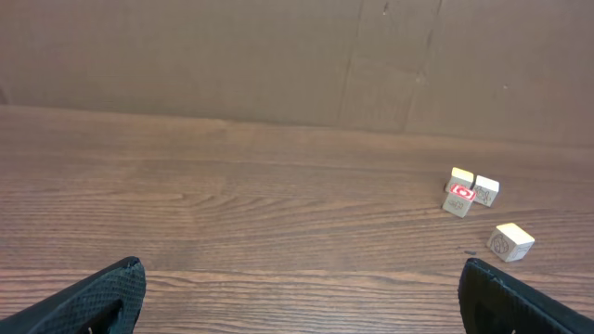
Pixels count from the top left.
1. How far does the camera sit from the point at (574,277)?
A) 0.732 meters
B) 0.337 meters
B)
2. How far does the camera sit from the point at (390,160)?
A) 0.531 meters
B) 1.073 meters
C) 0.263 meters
A)
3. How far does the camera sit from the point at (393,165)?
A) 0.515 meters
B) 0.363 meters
A)
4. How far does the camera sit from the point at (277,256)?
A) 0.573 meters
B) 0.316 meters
B)
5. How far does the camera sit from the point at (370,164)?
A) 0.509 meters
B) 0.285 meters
A)
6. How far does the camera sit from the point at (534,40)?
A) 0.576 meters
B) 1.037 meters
A)
